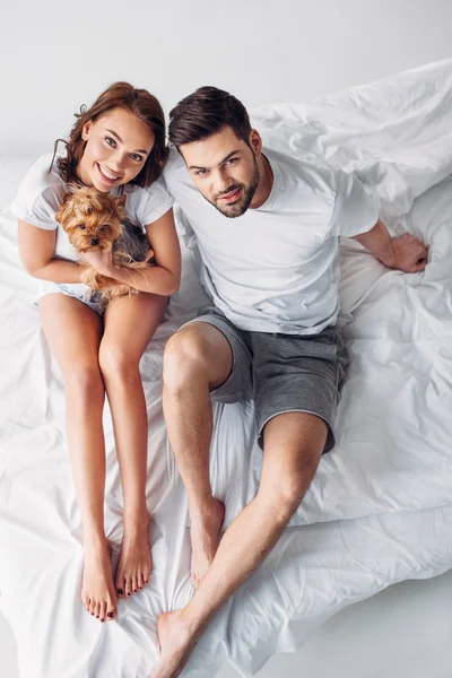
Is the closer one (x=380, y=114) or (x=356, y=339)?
(x=356, y=339)

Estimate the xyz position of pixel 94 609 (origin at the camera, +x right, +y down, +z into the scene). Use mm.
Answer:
(-310, 638, 1701)

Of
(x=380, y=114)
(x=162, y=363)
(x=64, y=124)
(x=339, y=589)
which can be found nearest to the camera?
(x=339, y=589)

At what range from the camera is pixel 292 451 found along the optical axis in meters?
1.76

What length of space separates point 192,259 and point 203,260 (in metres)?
0.23

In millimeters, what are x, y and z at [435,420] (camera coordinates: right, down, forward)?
(573, 224, 1971)

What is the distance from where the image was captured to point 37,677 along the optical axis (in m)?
1.64

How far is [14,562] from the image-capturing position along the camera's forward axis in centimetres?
178

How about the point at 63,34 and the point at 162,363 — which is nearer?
the point at 162,363

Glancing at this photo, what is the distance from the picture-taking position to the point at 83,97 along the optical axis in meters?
3.24

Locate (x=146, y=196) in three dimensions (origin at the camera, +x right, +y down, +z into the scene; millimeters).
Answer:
(-212, -380, 1915)

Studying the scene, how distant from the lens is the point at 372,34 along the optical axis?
3314 mm

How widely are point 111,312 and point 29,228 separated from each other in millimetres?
313

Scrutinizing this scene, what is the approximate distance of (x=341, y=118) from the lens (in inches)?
102

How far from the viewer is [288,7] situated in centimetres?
336

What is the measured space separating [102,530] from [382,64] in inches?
97.4

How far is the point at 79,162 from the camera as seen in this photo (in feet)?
6.17

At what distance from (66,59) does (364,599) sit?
2633mm

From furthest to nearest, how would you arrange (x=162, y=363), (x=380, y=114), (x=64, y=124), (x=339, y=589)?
(x=64, y=124)
(x=380, y=114)
(x=162, y=363)
(x=339, y=589)

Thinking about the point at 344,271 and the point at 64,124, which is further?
the point at 64,124

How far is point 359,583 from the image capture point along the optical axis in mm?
1803

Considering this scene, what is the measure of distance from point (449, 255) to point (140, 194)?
97 cm

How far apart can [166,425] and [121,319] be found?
33cm
